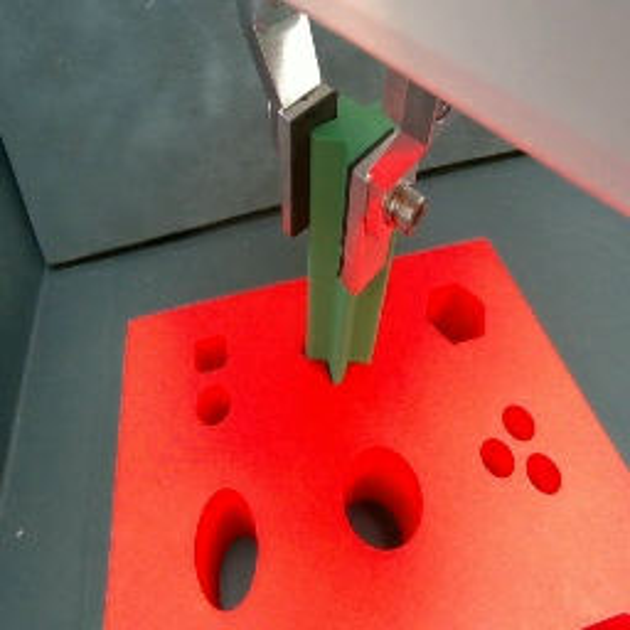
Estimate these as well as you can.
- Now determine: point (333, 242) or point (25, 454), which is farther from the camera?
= point (25, 454)
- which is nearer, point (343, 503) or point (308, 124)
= point (308, 124)
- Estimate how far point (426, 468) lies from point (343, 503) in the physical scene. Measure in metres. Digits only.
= 0.041
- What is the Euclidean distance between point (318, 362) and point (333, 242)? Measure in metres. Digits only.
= 0.068
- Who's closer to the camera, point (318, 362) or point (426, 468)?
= point (426, 468)
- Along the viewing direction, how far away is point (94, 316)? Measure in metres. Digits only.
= 0.294
